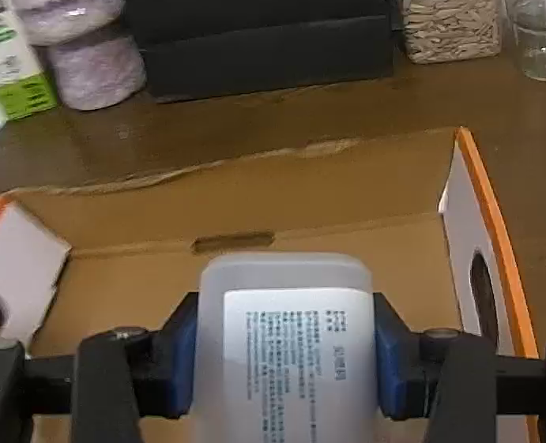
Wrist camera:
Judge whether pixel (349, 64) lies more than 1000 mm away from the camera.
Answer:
no
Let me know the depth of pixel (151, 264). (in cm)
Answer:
Looks like 42.7 cm.
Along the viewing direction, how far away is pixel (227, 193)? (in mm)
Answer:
Maybe 396 mm.
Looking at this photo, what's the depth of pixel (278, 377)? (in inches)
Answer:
Roughly 4.4 in.
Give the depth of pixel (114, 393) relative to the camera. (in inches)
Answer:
About 3.1 in from the camera.
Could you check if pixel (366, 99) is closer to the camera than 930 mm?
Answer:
yes
